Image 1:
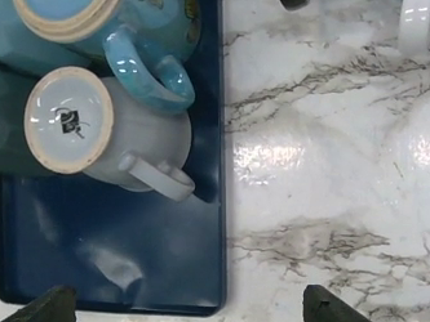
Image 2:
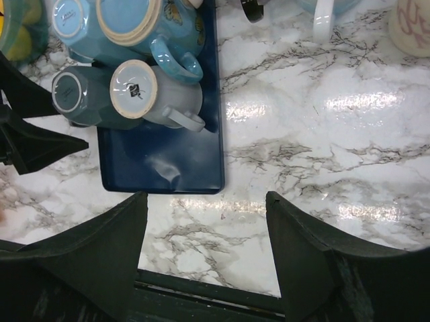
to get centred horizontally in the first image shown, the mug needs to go right.
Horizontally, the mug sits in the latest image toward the left.
